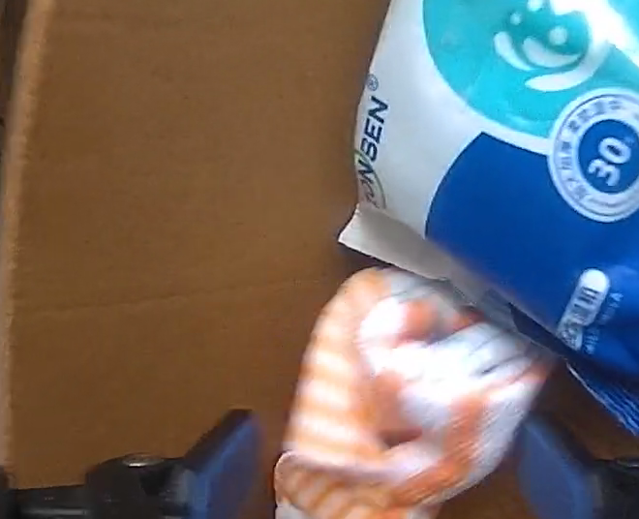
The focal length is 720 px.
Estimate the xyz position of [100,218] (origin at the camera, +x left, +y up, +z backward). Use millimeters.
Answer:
(44, 8, -141)

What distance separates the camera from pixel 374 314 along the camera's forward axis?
0.156m

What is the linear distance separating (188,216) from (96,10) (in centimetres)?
5.2

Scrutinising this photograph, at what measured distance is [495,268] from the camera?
0.133 meters

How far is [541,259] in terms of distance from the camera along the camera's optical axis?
12.5 cm

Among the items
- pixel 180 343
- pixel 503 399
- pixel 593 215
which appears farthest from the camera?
pixel 180 343

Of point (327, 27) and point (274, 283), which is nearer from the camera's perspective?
point (327, 27)

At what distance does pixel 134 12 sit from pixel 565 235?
85 millimetres

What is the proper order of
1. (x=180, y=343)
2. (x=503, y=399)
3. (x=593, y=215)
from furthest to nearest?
(x=180, y=343)
(x=503, y=399)
(x=593, y=215)

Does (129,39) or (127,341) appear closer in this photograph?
(129,39)

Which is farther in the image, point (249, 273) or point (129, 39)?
point (249, 273)

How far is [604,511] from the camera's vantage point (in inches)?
3.24

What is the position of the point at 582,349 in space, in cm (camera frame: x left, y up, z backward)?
(-4.7, -1.6, -12.5)

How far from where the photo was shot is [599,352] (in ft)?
0.403

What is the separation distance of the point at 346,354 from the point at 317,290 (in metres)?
0.040

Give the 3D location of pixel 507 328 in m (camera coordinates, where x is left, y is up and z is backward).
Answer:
(-0.040, -0.015, -0.152)

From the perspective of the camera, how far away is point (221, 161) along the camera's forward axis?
152 mm

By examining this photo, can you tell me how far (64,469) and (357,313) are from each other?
0.086 m

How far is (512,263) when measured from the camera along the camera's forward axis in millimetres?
130

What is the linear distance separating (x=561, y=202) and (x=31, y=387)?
11.8 cm

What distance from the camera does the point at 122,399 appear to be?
17.2 cm

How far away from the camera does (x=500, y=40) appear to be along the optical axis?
0.122 metres

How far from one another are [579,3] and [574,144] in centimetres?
2.4
